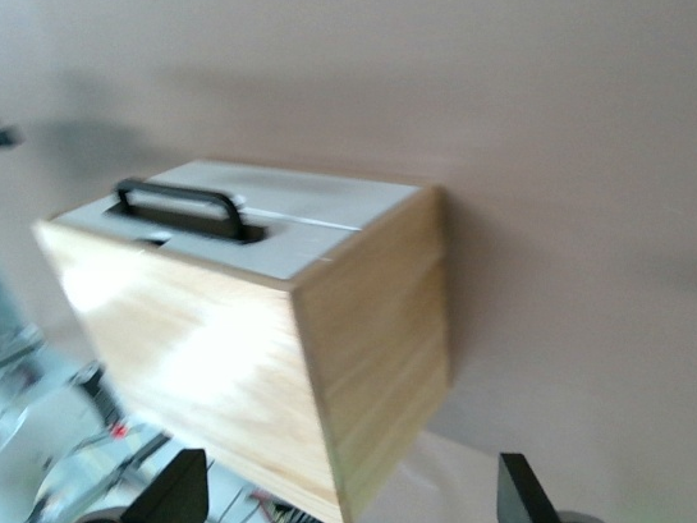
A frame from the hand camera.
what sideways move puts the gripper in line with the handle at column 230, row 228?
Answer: 11 centimeters to the left
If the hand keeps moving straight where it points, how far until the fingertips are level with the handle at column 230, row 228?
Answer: approx. 24 centimeters
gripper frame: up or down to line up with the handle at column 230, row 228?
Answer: up
